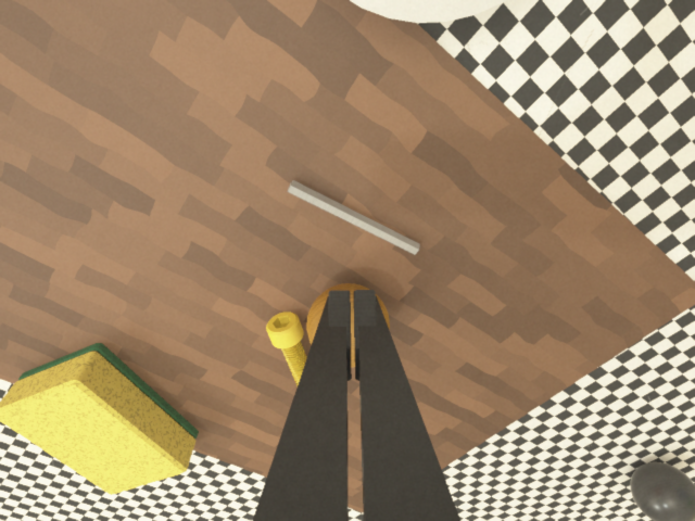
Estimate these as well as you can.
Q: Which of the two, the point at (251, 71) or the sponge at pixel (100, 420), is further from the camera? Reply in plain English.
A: Looks like the sponge at pixel (100, 420).
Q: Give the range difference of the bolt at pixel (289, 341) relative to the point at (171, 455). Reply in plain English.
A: My estimate is -39 mm.
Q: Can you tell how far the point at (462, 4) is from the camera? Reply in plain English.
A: It's roughly 140 mm from the lens.
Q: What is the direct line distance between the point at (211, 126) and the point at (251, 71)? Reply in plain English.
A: My estimate is 30 mm.
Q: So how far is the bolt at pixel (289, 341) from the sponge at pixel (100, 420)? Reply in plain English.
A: My estimate is 122 mm.
